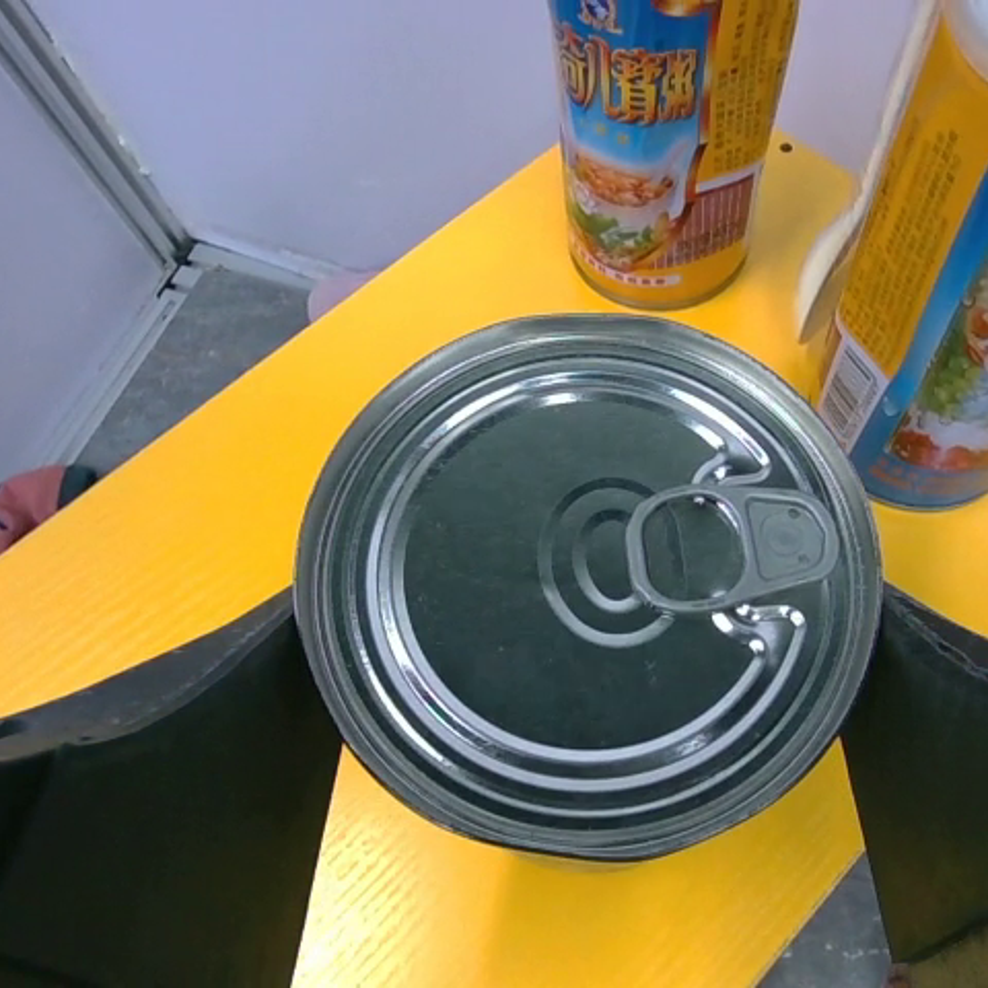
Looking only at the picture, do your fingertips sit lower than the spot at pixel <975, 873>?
no

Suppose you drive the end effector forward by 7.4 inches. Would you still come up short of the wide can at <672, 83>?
no

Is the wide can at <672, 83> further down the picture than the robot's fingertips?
no

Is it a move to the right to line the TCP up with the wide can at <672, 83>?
yes

